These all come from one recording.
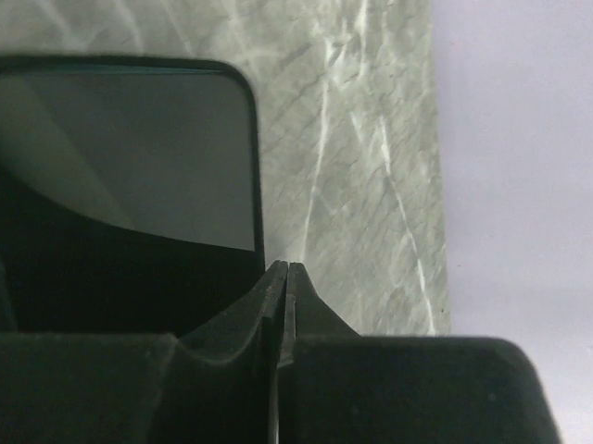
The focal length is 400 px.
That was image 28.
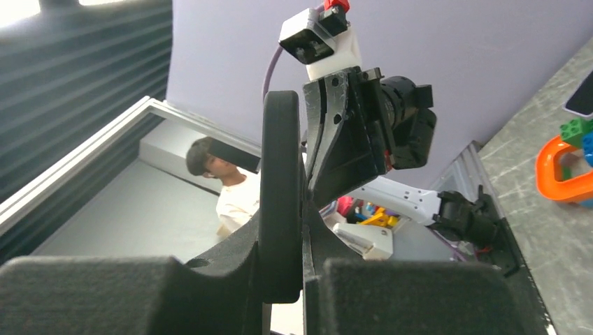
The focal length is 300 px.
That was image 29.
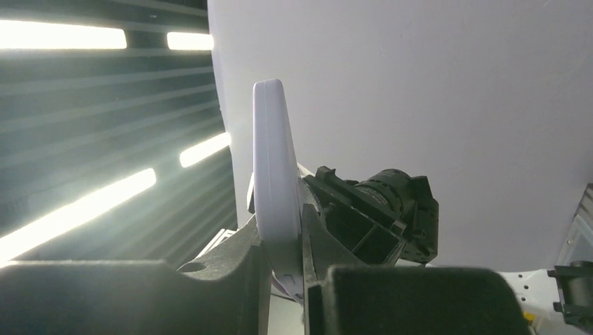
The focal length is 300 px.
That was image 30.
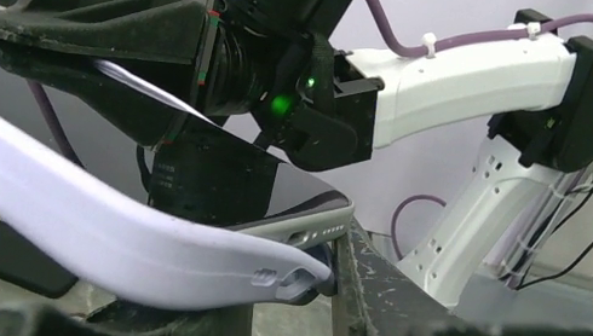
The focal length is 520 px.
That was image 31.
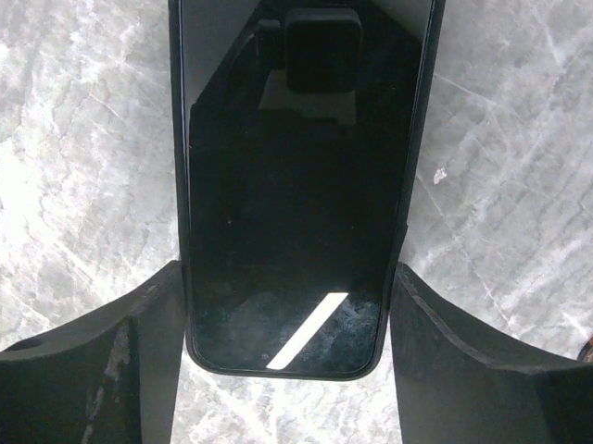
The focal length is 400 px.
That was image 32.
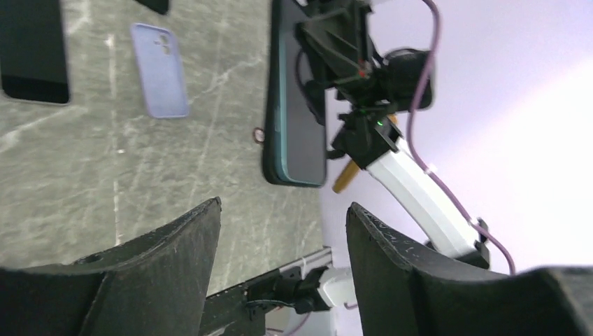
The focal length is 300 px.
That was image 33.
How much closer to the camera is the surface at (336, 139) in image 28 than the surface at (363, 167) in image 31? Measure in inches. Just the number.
26.1

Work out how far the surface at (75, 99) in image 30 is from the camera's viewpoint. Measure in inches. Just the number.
71.5

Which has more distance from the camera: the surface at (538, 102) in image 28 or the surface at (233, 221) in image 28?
surface at (538, 102) in image 28

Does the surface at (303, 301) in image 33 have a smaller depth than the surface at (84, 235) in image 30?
Yes

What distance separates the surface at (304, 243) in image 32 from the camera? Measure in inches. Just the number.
5.1

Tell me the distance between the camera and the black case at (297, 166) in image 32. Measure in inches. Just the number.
4.8

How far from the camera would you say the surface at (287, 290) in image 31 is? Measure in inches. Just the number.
3.5

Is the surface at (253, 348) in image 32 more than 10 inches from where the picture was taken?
No

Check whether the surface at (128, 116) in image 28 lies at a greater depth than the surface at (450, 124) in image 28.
No

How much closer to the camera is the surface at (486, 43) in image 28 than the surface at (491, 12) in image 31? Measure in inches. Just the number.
19.2

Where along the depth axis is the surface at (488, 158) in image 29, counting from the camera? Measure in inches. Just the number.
29.5

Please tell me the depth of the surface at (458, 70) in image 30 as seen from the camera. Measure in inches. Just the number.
24.6

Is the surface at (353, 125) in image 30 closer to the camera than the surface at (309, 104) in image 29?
No

